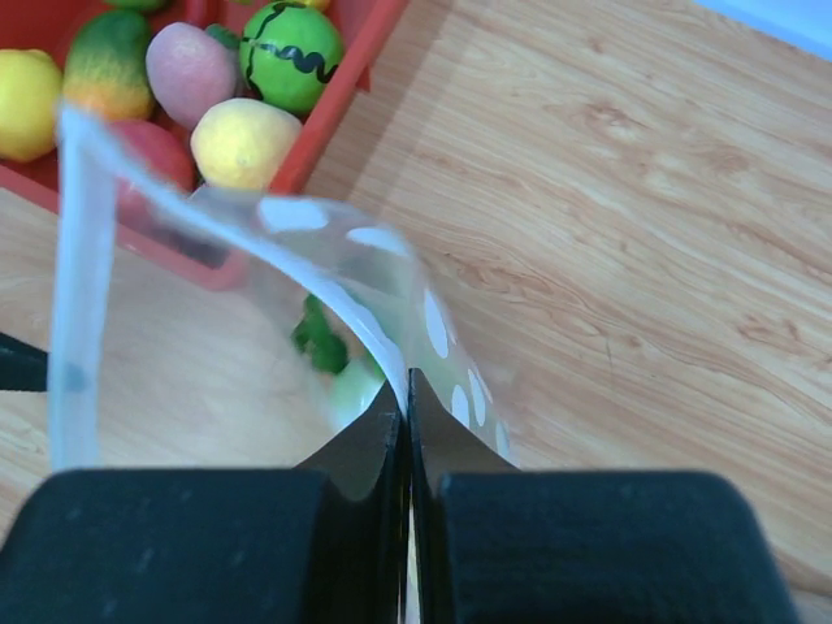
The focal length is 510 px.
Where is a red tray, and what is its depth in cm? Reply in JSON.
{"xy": [371, 33], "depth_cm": 37.5}
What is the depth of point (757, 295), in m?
0.435
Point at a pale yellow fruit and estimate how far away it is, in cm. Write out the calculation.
Location: (243, 137)
Edges: (219, 186), (261, 102)
Apparent size = sqrt((261 - 219)^2 + (186 - 102)^2) = 94 px
Actual size: about 7.0 cm
Distance = focal length * actual size / apparent size = 510 * 7.0 / 94 = 38.0 cm
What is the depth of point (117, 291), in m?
0.415
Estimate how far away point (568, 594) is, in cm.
2.9
